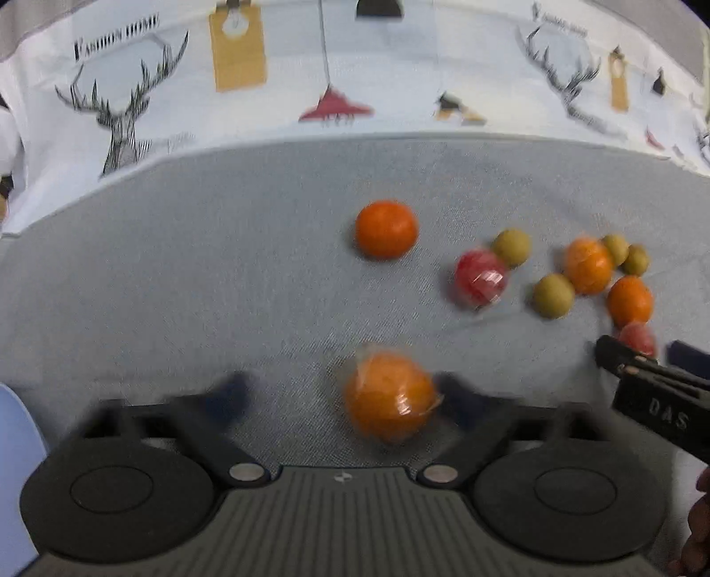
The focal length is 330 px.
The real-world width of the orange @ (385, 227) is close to 1.5 inches.
